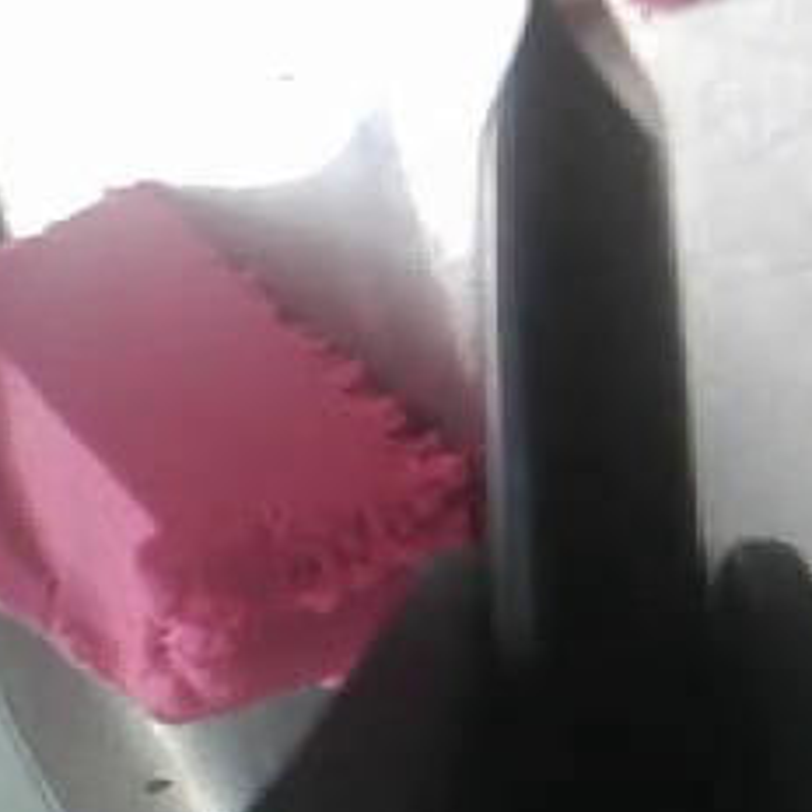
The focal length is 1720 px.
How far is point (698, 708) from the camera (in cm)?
10.5
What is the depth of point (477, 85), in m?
0.158
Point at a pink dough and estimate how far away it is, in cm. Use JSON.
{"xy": [190, 491], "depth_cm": 16.7}
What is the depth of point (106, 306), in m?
0.191
